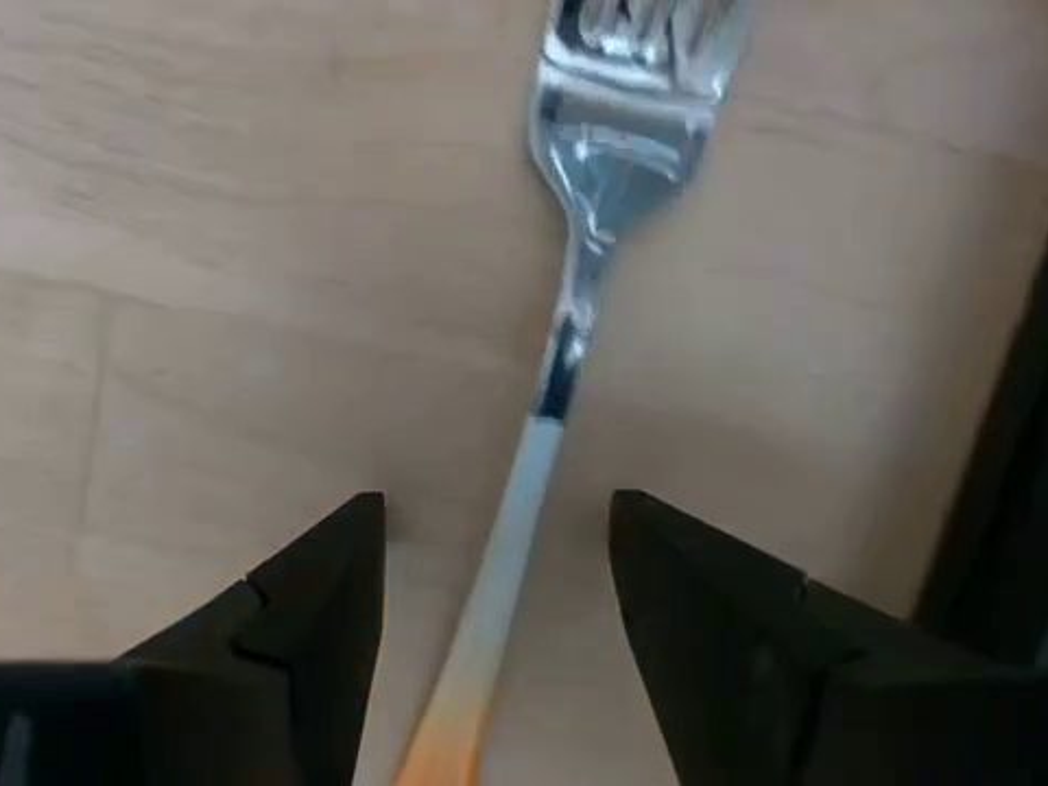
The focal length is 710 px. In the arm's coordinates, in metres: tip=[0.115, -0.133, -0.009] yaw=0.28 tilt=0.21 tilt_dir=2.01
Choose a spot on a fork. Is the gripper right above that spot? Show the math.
Fork: pixel (566, 361)
Going straight down, the gripper lands at: (492, 510)
Gap right in the picture ≈ 0.011 m
Gap up in the picture ≈ 0.024 m
Picture right, in the arm's axes = (cos(yaw), sin(yaw)) = (cos(0.28), sin(0.28)) = (0.961, 0.276)
Picture up, in the arm's axes = (-sin(yaw), cos(yaw)) = (-0.276, 0.961)
Move = gap right × picture right + gap up × picture up = 0.011 × (0.961, 0.276) + 0.024 × (-0.276, 0.961) = (0.004, 0.026) m
Goal = tip + move = (0.115, -0.133) + (0.004, 0.026) = (0.119, -0.107) m
Distance to move = √(0.004² + 0.026²) = 0.026 m
Lined up (within 0.02 m)? 0.026 ≥ 0.02, so no
